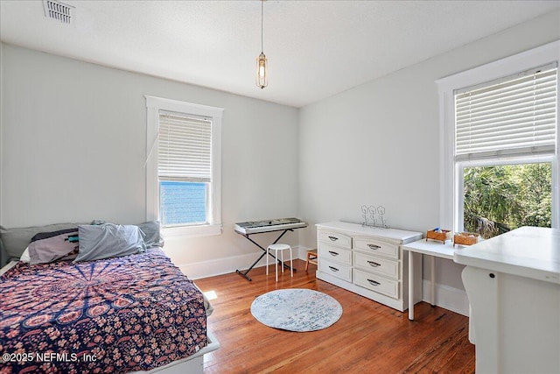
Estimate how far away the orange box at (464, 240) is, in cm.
245.1
